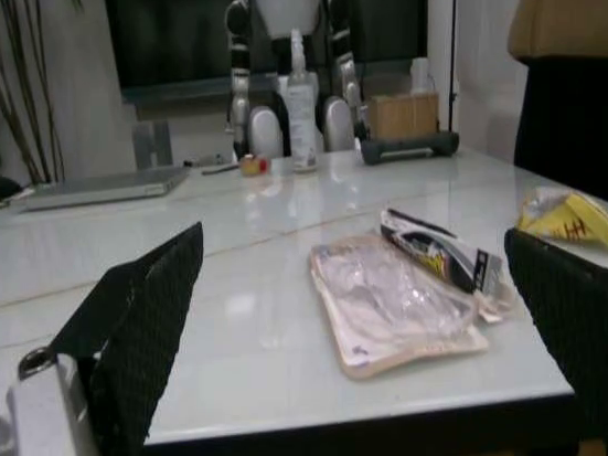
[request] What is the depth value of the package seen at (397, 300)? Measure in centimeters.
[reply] approximately 30.2 centimeters
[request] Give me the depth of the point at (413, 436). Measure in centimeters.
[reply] approximately 22.6 centimeters
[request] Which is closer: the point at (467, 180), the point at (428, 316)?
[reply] the point at (428, 316)
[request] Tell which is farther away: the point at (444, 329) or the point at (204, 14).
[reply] the point at (204, 14)
